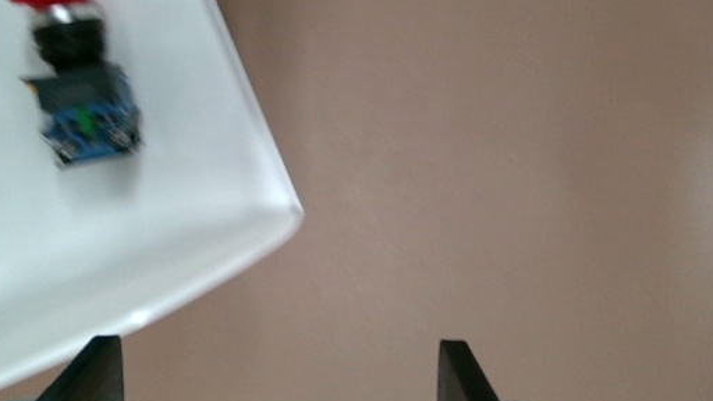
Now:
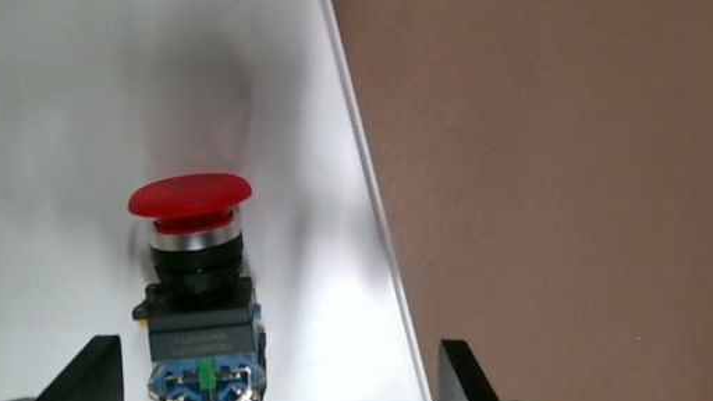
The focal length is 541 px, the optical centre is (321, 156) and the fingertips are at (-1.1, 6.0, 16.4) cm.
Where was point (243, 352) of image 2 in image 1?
[110, 101]
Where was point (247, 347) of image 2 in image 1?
[112, 96]
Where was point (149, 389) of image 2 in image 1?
[43, 136]
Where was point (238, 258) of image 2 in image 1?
[98, 31]
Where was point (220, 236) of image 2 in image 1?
[82, 14]
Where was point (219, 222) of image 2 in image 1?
[80, 4]
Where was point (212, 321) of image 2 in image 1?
[81, 77]
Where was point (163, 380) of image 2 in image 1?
[53, 129]
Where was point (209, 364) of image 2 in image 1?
[86, 113]
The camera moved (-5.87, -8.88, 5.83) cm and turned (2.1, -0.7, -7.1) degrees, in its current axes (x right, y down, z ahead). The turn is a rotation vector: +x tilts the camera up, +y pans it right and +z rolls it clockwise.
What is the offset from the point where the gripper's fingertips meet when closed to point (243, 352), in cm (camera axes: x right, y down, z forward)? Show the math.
In image 1: (110, 101)
Lens distortion: small
Corrected for the turn = (110, 101) rotated by (-2.1, 0.7, 7.1) degrees = (125, 96)
Parallax in y = 96 - 352 = -256 px
Pixels from centre = 96 - 156 = -60 px
Depth = (focal length * move down - pixels from centre * move ahead) / parallax = (541 * (-8.88) - (-60) * 5.83) / (-256) = (-4804.08 - (-349.8)) / (-256) = -4454.28 / (-256) = 17.4 cm
Right of the camera = (x - centre x) * depth / focal length = (243 - 321) * 17.4 / 541 = -2.5 cm
Down from the camera = (y - centre y) * depth / focal length = (352 - 156) * 17.4 / 541 = 6.3 cm
Offset = (right, down, depth) - fingertips = (-2.5, 6.3, 17.4) - (-1.1, 6.0, 16.4) = (-1.4, 0.3, 1.0) cm
Between the fingers? maybe
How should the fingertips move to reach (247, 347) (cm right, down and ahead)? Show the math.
In image 1: (112, 96)
Lens distortion: small
Corrected for the turn = (112, 96) rotated by (-2.1, 0.7, 7.1) degrees = (128, 91)
Parallax in y = 91 - 347 = -256 px
Pixels from centre = 91 - 156 = -65 px
Depth = (focal length * move down - pixels from centre * move ahead) / parallax = (541 * (-8.88) - (-65) * 5.83) / (-256) = (-4804.08 - (-378.95)) / (-256) = -4425.13 / (-256) = 17.3 cm
Right of the camera = (x - centre x) * depth / focal length = (247 - 321) * 17.3 / 541 = -2.4 cm
Down from the camera = (y - centre y) * depth / focal length = (347 - 156) * 17.3 / 541 = 6.1 cm
Offset = (right, down, depth) - fingertips = (-2.4, 6.1, 17.3) - (-1.1, 6.0, 16.4) = (-1.3, 0.1, 0.9) cm
Between the fingers? maybe
